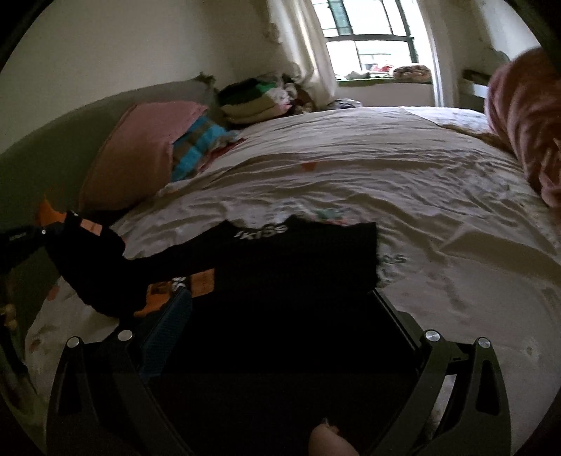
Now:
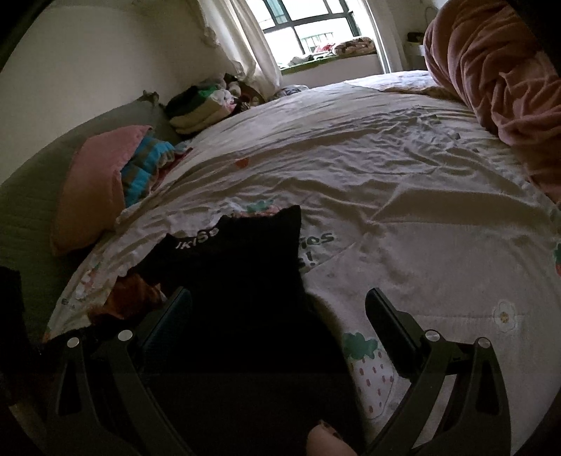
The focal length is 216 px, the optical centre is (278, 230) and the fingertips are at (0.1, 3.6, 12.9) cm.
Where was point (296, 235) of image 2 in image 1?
[376, 251]
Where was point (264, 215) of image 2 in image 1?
[337, 224]
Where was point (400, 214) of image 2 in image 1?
[463, 251]
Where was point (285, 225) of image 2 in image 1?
[362, 238]
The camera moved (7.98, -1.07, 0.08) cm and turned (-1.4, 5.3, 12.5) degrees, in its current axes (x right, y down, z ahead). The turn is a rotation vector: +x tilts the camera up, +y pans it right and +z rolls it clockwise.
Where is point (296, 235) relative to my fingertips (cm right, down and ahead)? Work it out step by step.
In image 1: (376, 251)
Lens distortion: too large to triangulate
Depth by eye ≈ 25.7 cm
Right of the camera = (x - centre x) × depth / focal length = (296 - 278) × 25.7 / 216 = 2.1 cm
Down from the camera = (y - centre y) × depth / focal length = (235 - 230) × 25.7 / 216 = 0.6 cm
Offset = (right, down, depth) - fingertips = (2.1, 0.6, 25.7) - (0.1, 3.6, 12.9) = (2.0, -3.0, 12.8) cm
Would the fingertips close on that exact spot? no
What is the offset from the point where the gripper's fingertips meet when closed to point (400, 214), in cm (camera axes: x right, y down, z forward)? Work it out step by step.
In image 1: (463, 251)
Lens distortion: too large to triangulate
Depth by eye ≈ 23.4 cm
Right of the camera ≈ 15.0 cm
Down from the camera ≈ -2.0 cm
Offset = (right, down, depth) - fingertips = (15.0, -2.0, 23.4) - (0.1, 3.6, 12.9) = (14.9, -5.6, 10.5) cm
Would the fingertips close on that exact spot? no
